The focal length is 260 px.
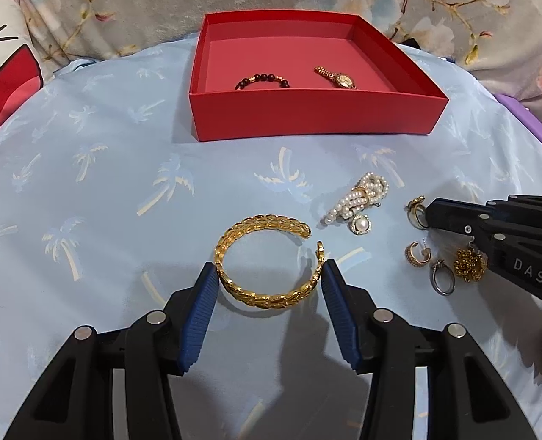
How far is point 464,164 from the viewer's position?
0.711 feet

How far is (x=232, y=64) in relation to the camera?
0.915 feet

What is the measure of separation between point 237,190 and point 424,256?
13.4 centimetres

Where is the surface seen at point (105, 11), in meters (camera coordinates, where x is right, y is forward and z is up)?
(-0.286, 0.266, 0.348)

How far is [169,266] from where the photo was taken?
0.137 meters

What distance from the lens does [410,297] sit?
0.133 m

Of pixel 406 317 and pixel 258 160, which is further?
pixel 258 160

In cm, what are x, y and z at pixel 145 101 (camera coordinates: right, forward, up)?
(-13.9, 24.2, 12.8)

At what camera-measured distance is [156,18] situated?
1.031 ft

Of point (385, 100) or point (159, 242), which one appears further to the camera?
point (385, 100)

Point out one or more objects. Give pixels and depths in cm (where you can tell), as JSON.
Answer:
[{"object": "red box", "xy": [310, 117], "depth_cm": 19.9}, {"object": "silver ring", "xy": [441, 284]}, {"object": "blue cloth", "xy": [77, 199], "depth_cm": 16.0}, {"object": "gold watch", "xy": [338, 79], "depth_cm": 25.8}, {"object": "gold cuff bracelet", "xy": [268, 267]}, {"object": "dark bead bracelet", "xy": [263, 78]}]

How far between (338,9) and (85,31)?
1.539 ft

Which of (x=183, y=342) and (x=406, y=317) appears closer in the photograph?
(x=183, y=342)

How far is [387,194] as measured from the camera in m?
0.182

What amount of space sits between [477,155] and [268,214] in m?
0.266

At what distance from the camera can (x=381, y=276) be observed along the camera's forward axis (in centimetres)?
14.1

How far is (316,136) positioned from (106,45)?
0.435m

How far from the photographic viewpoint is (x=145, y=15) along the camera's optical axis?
301 mm
